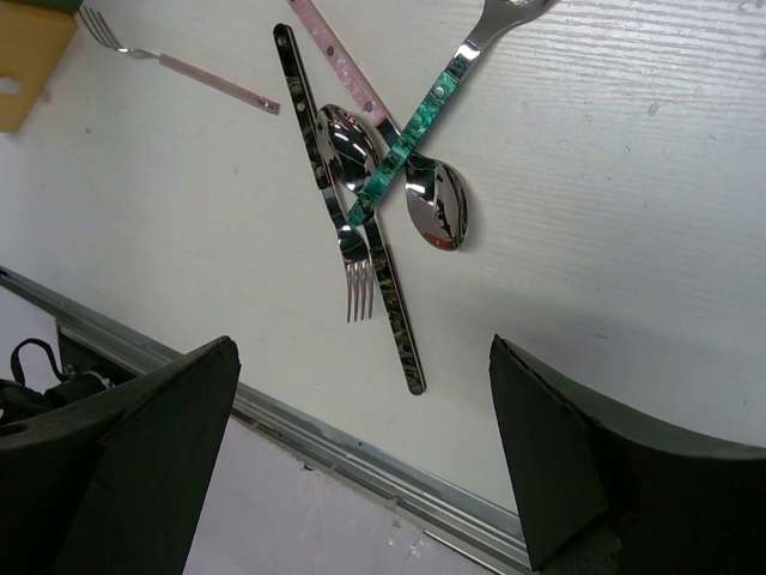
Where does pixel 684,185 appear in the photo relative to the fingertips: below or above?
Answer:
above
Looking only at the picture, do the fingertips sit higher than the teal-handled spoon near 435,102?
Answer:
no
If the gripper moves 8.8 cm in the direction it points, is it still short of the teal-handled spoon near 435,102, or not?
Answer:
yes
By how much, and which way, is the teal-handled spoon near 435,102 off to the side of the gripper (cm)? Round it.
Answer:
right: 4
